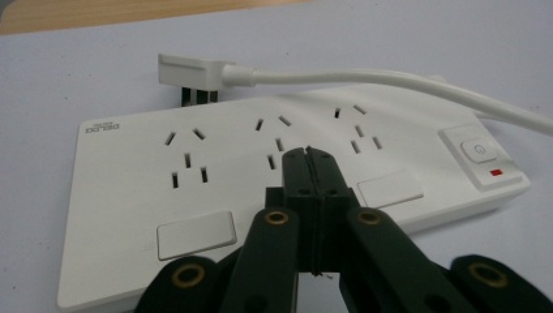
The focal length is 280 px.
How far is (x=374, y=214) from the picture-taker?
74 mm

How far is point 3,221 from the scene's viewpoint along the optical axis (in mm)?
132

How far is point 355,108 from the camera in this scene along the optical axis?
159mm

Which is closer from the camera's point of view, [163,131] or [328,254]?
[328,254]

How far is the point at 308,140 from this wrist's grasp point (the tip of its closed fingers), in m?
0.035

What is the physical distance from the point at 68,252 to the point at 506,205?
0.719ft

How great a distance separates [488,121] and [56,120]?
0.282 meters

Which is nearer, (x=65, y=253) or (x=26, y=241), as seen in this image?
(x=65, y=253)

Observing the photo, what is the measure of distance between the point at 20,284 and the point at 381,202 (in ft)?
0.522

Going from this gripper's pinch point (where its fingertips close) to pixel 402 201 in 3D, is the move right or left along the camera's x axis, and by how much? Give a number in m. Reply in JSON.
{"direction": "right", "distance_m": 0.048}

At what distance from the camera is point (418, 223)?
0.430 ft

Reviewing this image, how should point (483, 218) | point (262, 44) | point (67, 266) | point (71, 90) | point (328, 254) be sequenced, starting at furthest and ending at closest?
point (262, 44) > point (71, 90) > point (483, 218) > point (67, 266) > point (328, 254)

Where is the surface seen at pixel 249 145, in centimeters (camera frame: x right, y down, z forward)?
(-1.3, -0.6, 13.9)

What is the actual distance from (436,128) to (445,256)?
67mm

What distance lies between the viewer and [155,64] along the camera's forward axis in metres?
0.198

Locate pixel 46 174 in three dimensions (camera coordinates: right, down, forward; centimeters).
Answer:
(-12.0, 0.9, 14.7)

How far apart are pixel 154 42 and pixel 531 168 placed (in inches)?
10.73

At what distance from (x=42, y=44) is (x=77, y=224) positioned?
16.3cm

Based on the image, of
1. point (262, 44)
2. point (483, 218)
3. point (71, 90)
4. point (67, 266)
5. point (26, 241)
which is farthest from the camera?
point (262, 44)

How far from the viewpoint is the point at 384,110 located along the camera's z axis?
0.160 m

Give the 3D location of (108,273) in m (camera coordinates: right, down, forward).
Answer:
(-0.061, 0.042, 0.102)

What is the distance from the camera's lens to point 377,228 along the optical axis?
69mm

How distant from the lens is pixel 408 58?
9.08 inches

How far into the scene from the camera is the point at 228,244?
0.111m

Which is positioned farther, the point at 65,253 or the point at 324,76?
the point at 324,76

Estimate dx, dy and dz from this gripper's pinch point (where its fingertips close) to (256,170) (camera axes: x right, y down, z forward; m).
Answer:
(-0.019, -0.001, 0.018)

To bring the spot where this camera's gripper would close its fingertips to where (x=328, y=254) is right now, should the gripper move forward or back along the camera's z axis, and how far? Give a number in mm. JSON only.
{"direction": "back", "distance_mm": 33}
